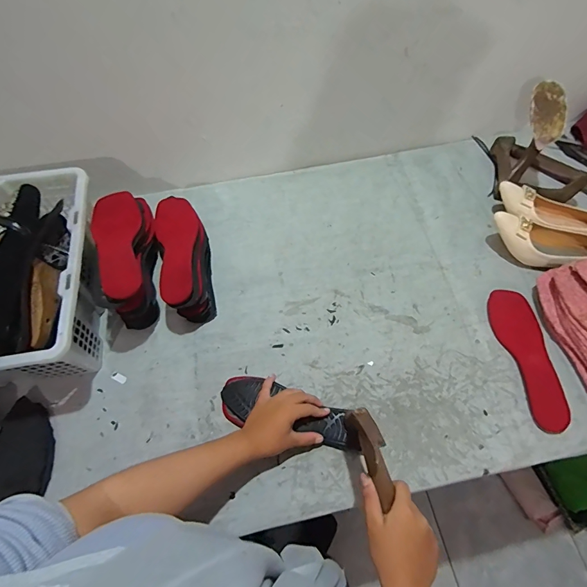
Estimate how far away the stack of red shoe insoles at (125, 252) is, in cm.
66.0
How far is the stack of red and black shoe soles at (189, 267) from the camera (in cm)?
69.1
